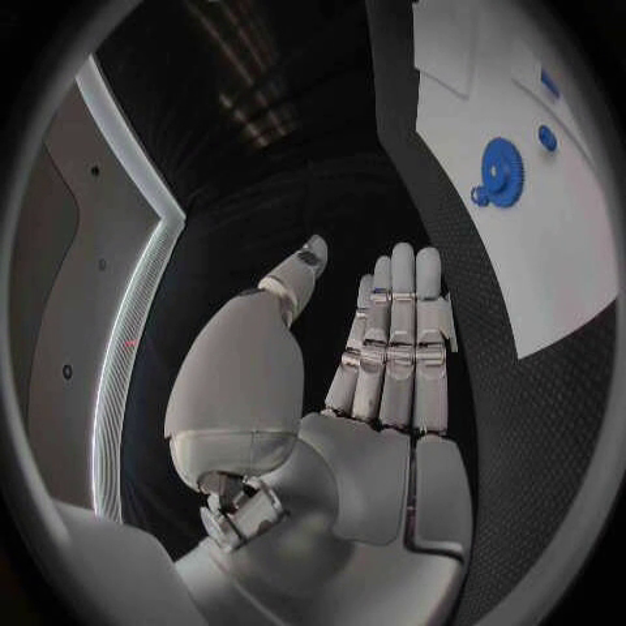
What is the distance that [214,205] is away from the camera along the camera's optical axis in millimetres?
1451

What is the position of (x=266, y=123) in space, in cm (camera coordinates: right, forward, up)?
(-33.3, 93.8, 107.4)

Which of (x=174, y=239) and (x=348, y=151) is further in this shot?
(x=174, y=239)

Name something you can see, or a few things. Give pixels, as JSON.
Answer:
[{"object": "board", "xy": [522, 196]}, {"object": "gear", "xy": [500, 167]}]

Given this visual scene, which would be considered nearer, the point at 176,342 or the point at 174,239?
the point at 176,342

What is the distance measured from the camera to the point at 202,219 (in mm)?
1429

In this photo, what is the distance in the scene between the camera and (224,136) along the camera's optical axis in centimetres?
97.6

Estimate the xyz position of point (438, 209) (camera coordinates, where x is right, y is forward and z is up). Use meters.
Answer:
(0.241, 0.265, 0.161)

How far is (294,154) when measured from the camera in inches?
45.64

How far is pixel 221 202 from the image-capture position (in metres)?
1.421

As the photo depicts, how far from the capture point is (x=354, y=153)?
3.672 feet

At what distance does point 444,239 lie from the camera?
27.1 cm

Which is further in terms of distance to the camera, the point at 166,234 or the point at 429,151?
the point at 166,234

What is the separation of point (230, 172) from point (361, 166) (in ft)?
3.606

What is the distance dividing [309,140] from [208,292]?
1.131 meters

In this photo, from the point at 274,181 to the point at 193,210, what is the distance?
1.035 meters

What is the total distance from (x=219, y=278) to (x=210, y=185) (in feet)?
2.986

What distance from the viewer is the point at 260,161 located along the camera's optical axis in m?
1.191
